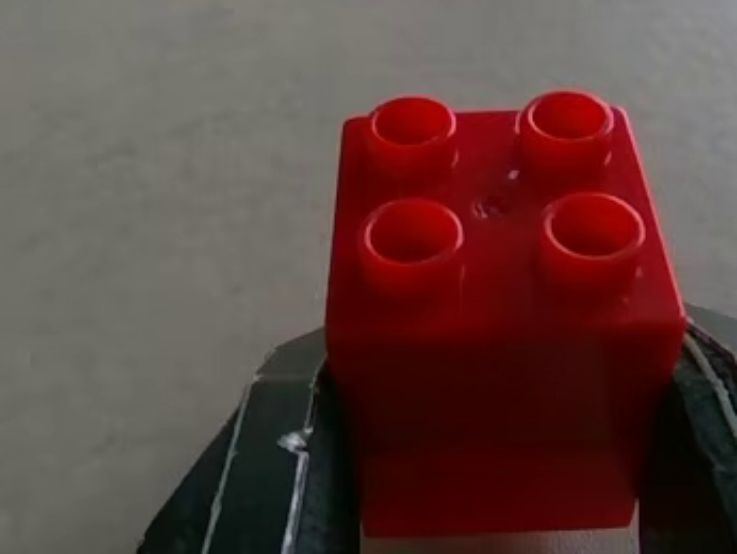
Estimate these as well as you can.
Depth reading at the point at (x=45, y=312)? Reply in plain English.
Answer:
The photo places the point at (x=45, y=312) at a depth of 142 mm.
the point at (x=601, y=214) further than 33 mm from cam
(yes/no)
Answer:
Yes.
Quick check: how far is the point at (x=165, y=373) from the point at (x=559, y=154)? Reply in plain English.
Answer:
Between the point at (x=165, y=373) and the point at (x=559, y=154), the distance is 74 mm.
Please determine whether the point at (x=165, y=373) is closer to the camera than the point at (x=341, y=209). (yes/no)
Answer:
No.
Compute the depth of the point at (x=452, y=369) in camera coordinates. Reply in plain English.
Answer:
The point at (x=452, y=369) lies at roughly 76 mm from the camera.
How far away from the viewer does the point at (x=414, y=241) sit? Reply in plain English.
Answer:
The point at (x=414, y=241) has a depth from the camera of 79 mm.
